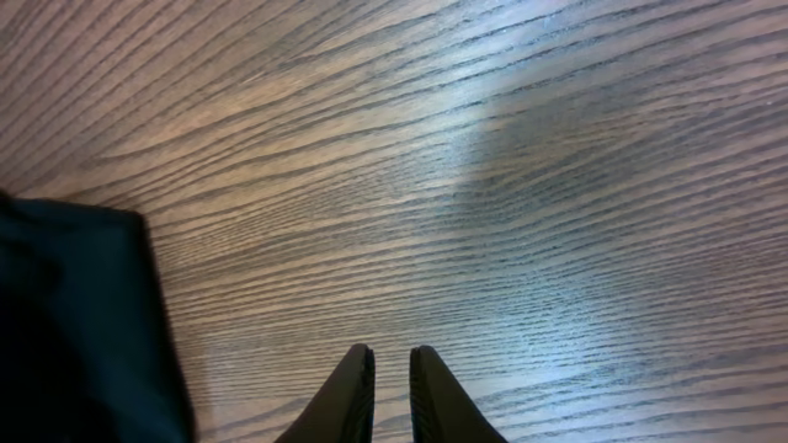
- I need the offset from my fingertips to the black fabric at (91, 380) along my own left/right, up/down and forward/back axes. Answer in a sentence.
- Relative to the gripper's fingertips, the black fabric at (91, 380) is positioned 18.0 cm to the left, 11.6 cm down and 10.3 cm forward.
